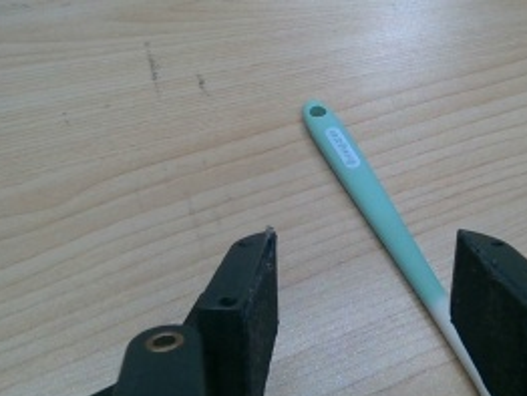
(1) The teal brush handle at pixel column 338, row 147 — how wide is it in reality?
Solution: The true width of the teal brush handle at pixel column 338, row 147 is 1.4 cm.
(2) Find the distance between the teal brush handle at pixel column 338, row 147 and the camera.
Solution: Relative to the camera, the teal brush handle at pixel column 338, row 147 sits at a depth of 18.8 cm.
